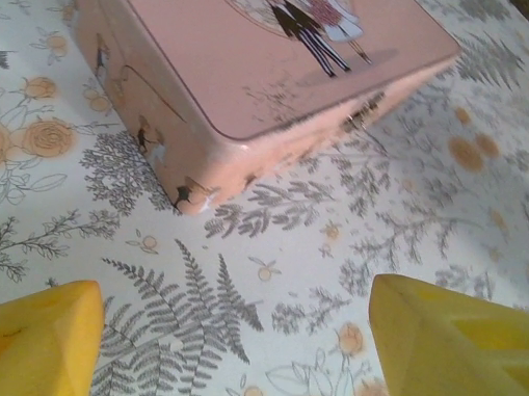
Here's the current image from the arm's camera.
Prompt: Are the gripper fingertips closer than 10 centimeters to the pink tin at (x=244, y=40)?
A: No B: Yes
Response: A

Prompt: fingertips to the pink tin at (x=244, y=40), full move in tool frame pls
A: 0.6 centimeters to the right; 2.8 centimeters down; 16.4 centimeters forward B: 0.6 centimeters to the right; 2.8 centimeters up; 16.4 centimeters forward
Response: B

